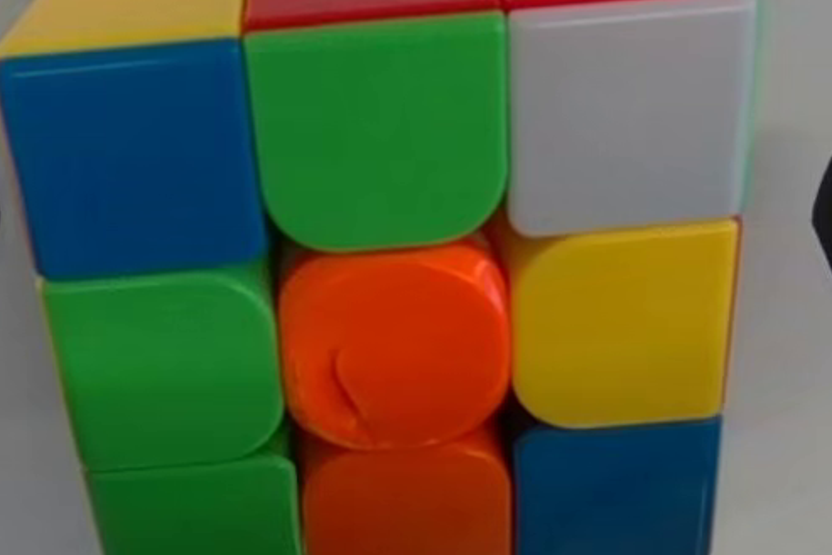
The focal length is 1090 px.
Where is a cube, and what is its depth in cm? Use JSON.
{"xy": [161, 336], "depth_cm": 8.8}
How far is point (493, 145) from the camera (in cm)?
8.2
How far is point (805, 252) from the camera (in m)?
0.153
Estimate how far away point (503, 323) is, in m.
0.089
